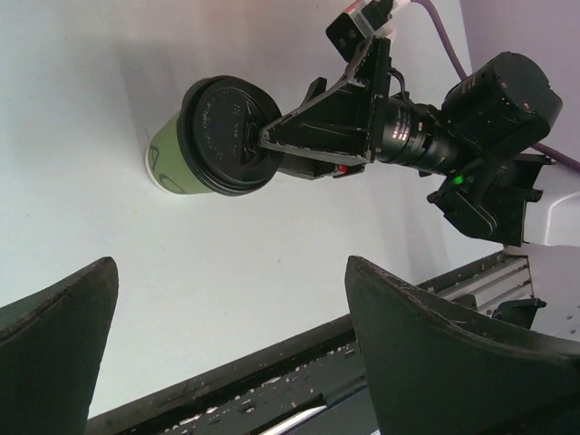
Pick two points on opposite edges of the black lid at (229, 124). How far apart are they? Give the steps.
Actual size ≈ 8.8 cm
Endpoints: (227, 76), (232, 194)
Size in pixels = sqrt((232 - 227)^2 + (194 - 76)^2) = 118 px
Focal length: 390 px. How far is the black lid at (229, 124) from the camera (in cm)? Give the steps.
Depth = focal length * actual size / size in pixels = 390 * 8.8 / 118 = 29.1 cm
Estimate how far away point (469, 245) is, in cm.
64.8
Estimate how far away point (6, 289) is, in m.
0.30
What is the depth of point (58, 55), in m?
0.34
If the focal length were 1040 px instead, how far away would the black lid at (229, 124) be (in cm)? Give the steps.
Depth = focal length * actual size / size in pixels = 1040 * 8.8 / 118 = 77.6 cm
